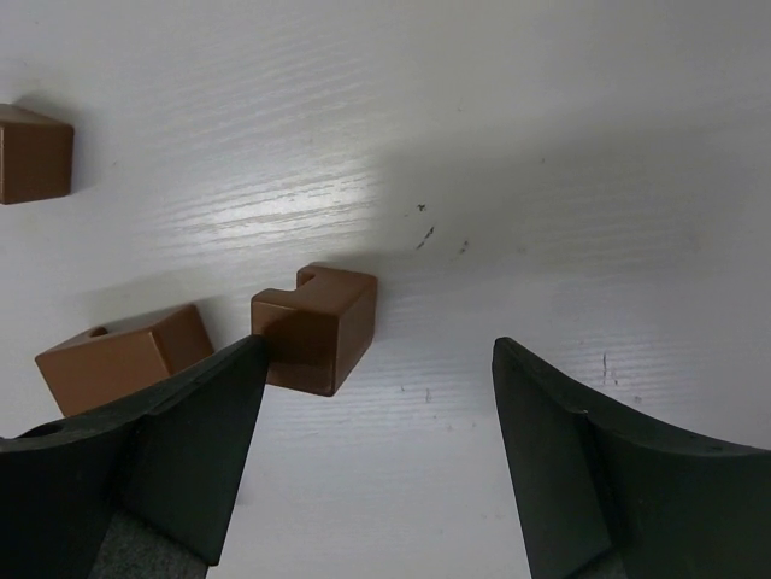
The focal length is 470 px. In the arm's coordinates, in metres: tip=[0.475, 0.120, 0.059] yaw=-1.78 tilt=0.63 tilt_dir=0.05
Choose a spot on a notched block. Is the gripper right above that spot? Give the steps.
Notched block: pixel (317, 328)
Spot straight below the gripper: (400, 308)
Error right in the image: about -0.018 m
Error up in the image: about 0.007 m, after correcting for the viewing angle (in raw pixels, the point is below the landing spot)
Image right, in the arm's axes = (cos(yaw), sin(yaw)) = (cos(-1.78), sin(-1.78)) = (-0.208, -0.978)
Image up, in the arm's axes = (-sin(yaw), cos(yaw)) = (0.978, -0.208)
Move = error right * image right + error up * image up = -0.018 * (-0.208, -0.978) + 0.007 * (0.978, -0.208) = (0.011, 0.016) m
Goal = tip + move = (0.475, 0.120) + (0.011, 0.016) = (0.486, 0.136) m
Length of the move = sqrt(0.011^2 + 0.016^2) = 0.019 m
Lined up (within 0.02 m)? 0.019 < 0.02, so yes
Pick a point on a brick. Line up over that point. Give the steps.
Brick: pixel (119, 356)
Spot straight below the gripper: (400, 308)
Error right in the image: about -0.104 m
Error up in the image: about -0.016 m
Image right, in the arm's axes = (cos(yaw), sin(yaw)) = (cos(-1.78), sin(-1.78)) = (-0.208, -0.978)
Image up, in the arm's axes = (-sin(yaw), cos(yaw)) = (0.978, -0.208)
Move = error right * image right + error up * image up = -0.104 * (-0.208, -0.978) + (-0.016) * (0.978, -0.208) = (0.006, 0.105) m
Goal = tip + move = (0.475, 0.120) + (0.006, 0.105) = (0.481, 0.225) m
Length of the move = sqrt(0.006^2 + 0.105^2) = 0.105 m
Lined up to begin with (within 0.02 m)? 0.105 >= 0.02, so no
